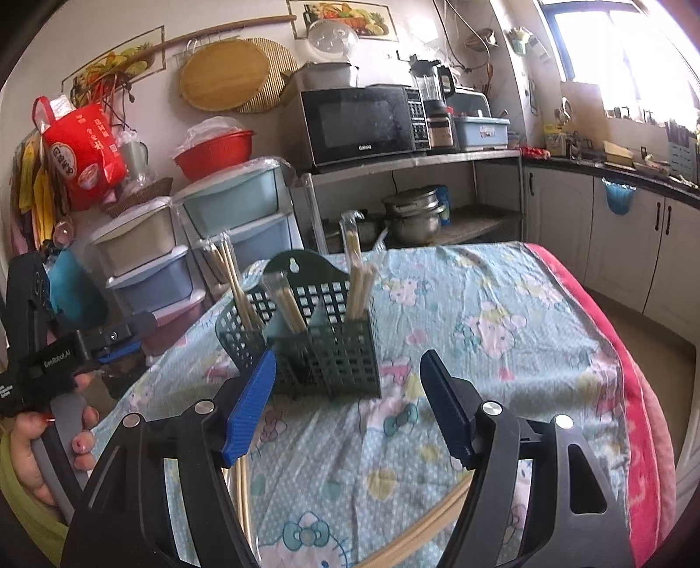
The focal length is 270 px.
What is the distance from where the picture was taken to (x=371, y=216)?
113.1 cm

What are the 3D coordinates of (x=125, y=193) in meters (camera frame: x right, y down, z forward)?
(-0.719, -0.305, 0.606)

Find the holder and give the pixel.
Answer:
(324, 345)

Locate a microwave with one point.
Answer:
(363, 122)

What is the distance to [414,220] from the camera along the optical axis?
0.964 meters

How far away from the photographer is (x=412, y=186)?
4.301 feet

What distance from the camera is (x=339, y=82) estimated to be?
0.678 meters

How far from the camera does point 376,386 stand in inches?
11.16

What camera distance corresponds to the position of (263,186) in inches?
28.98

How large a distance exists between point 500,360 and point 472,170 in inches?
59.96

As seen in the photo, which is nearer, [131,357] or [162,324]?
[162,324]

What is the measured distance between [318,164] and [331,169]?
49mm

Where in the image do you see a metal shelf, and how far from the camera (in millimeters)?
(416, 162), 851 millimeters

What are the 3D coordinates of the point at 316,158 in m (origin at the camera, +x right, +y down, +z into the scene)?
(-0.094, -0.389, 0.742)

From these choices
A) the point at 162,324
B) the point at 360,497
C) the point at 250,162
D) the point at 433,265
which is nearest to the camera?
the point at 360,497

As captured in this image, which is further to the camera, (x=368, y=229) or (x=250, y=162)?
(x=368, y=229)

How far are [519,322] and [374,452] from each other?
27.5 cm

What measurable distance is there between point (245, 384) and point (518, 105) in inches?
74.65

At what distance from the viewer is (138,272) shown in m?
0.649

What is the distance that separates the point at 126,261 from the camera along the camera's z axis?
642mm
